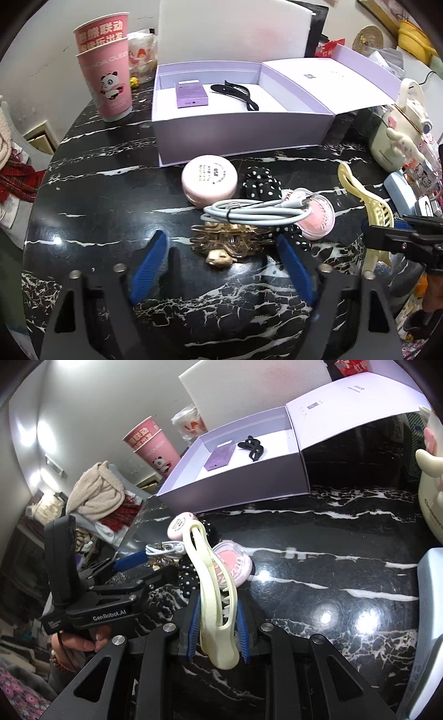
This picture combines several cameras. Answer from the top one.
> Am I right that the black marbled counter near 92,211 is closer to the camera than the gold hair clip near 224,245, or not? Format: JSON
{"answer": false}
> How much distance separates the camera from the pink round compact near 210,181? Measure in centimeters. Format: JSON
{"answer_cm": 14.0}
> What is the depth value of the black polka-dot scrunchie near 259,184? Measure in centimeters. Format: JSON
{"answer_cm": 13.9}
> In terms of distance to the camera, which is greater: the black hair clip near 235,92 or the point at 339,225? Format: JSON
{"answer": "black hair clip near 235,92"}
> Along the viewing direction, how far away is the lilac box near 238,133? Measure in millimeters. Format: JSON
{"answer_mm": 166}
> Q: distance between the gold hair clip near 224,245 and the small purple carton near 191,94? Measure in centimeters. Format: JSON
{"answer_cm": 23.4}
